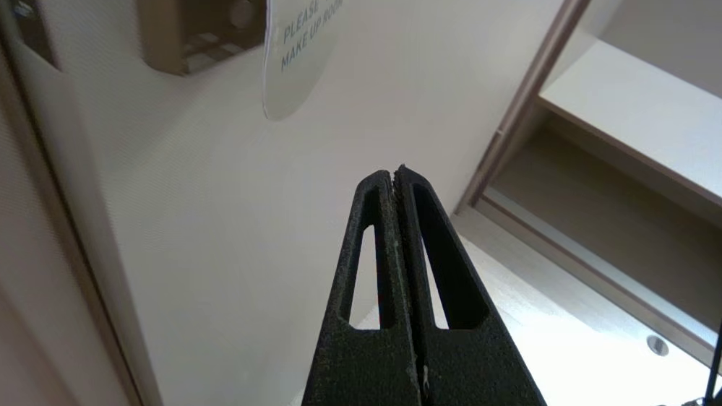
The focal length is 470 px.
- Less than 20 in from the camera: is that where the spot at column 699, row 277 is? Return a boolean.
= False
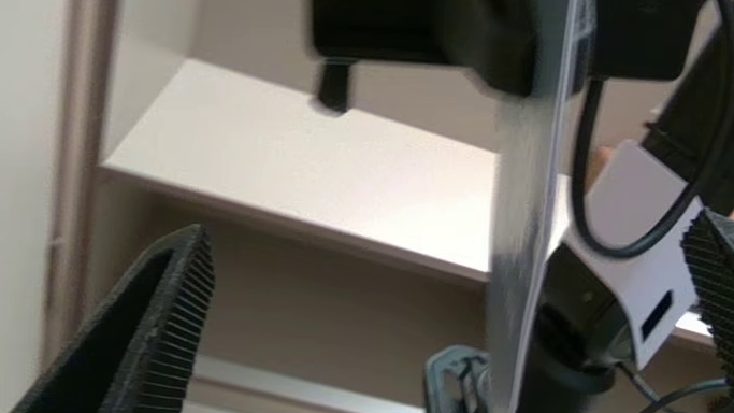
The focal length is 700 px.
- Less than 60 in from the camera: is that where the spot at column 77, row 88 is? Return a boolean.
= True
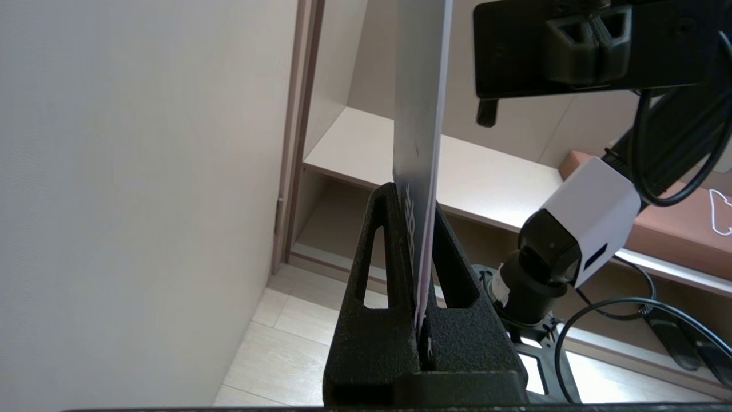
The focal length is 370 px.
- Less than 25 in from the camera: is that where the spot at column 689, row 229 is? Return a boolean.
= False
